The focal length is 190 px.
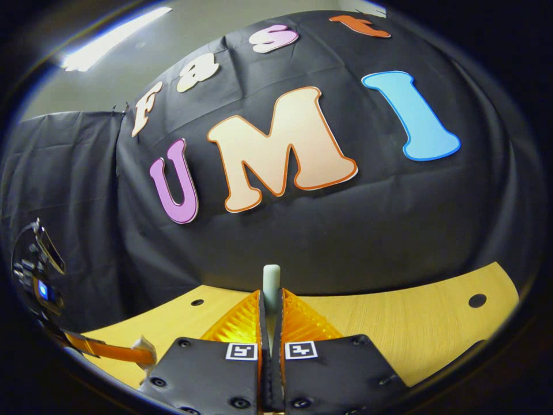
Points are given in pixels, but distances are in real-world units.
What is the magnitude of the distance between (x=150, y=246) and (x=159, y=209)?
24.7 centimetres

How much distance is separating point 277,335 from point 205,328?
48.0 centimetres

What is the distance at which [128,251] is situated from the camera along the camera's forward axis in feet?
2.618

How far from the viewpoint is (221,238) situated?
0.573 metres

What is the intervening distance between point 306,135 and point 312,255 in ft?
1.121

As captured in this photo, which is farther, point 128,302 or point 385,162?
point 128,302

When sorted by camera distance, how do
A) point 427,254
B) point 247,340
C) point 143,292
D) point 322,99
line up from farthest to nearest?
point 143,292
point 322,99
point 427,254
point 247,340

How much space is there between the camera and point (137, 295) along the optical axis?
2.487 ft

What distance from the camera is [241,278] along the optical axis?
57.7 cm

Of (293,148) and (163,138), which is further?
(163,138)

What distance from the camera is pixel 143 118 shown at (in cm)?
67.8

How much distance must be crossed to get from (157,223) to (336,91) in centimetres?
87.4

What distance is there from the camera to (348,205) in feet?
1.321

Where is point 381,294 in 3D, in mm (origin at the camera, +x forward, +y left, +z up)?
(358, -263, -239)

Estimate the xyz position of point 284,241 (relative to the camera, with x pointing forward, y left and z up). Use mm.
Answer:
(485, -21, -101)

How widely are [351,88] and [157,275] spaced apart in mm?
1143

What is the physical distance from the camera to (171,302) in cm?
57.9

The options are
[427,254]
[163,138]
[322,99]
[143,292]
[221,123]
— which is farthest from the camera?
[143,292]

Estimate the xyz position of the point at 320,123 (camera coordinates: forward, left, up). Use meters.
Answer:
(0.405, -0.109, 0.236)

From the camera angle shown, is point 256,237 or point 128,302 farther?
point 128,302

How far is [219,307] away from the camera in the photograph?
509mm

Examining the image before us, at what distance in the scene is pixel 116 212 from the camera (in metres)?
0.787

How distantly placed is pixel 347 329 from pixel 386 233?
9.99 inches
